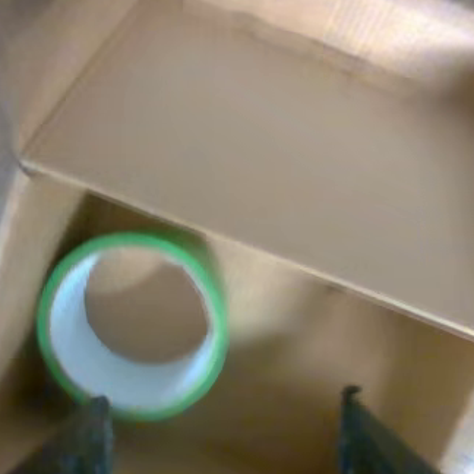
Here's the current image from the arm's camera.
the green tape roll grip opening = 8.6 centimetres.
the green tape roll distance from lens = 24.0 centimetres.
